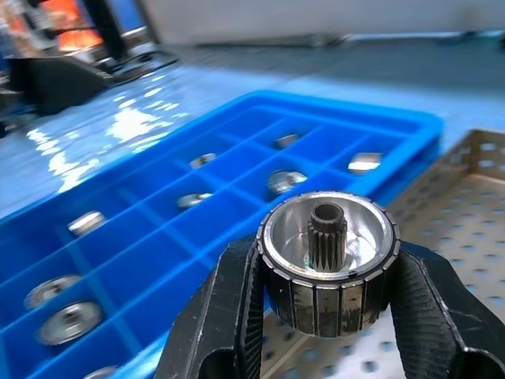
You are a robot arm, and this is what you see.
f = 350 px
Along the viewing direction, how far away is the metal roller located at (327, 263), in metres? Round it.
about 0.08 metres
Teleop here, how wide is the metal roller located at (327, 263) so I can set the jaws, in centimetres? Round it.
about 3 centimetres
